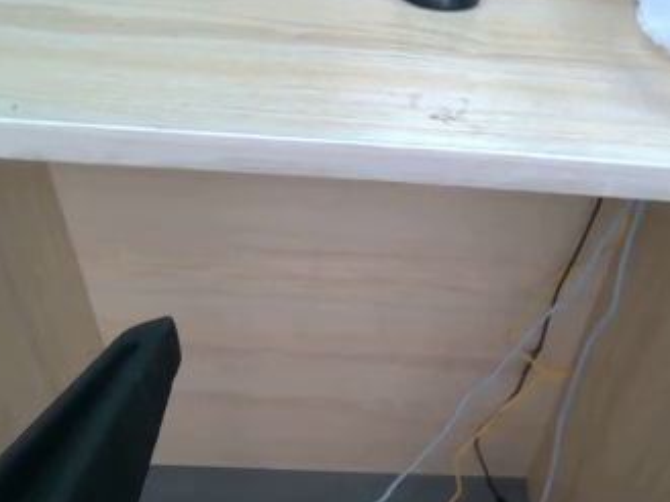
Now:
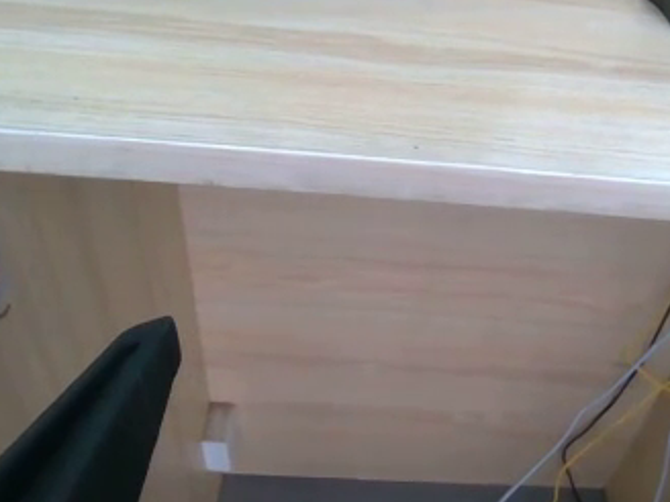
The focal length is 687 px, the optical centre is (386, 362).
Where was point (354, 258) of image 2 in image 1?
[234, 244]
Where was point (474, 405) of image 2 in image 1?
[379, 392]
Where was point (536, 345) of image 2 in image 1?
[430, 332]
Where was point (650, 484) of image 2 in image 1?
[554, 472]
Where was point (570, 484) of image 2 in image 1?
[482, 473]
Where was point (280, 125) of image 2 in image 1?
out of view
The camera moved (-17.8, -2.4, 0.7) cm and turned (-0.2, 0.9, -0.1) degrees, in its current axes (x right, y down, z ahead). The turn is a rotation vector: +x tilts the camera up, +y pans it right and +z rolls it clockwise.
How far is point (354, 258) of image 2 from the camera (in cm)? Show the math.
In image 1: (234, 244)
Lens distortion: small
Corrected for the turn = (234, 244) rotated by (0.2, -0.9, 0.1) degrees = (223, 241)
Disparity in x = 223 - 354 = -131 px
Pixels from centre = 223 - 386 = -163 px
Depth = (focal length * move right - pixels from centre * move ahead) / disparity = (687 * (-17.8) - (-163) * 0.7) / (-131) = (-12228.6 - (-114.1)) / (-131) = -12114.5 / (-131) = 92.5 cm
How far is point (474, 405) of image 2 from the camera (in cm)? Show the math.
In image 1: (379, 392)
Lens distortion: small
Corrected for the turn = (379, 392) rotated by (0.2, -0.9, 0.1) degrees = (368, 390)
Disparity in x = 368 - 474 = -106 px
Pixels from centre = 368 - 386 = -18 px
Depth = (focal length * move right - pixels from centre * move ahead) / disparity = (687 * (-17.8) - (-18) * 0.7) / (-106) = (-12228.6 - (-12.6)) / (-106) = -12216 / (-106) = 115.2 cm
